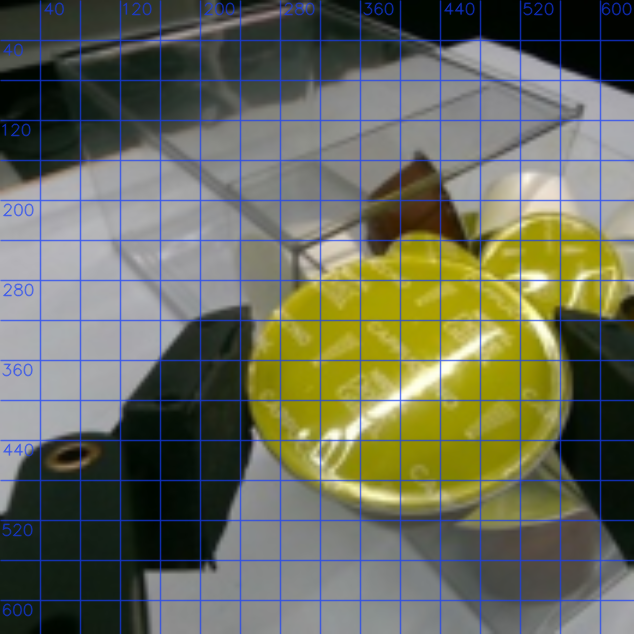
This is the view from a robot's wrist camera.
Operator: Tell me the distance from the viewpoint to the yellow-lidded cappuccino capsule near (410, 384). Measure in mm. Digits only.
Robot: 89
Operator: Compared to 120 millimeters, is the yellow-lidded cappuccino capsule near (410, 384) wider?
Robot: Nope
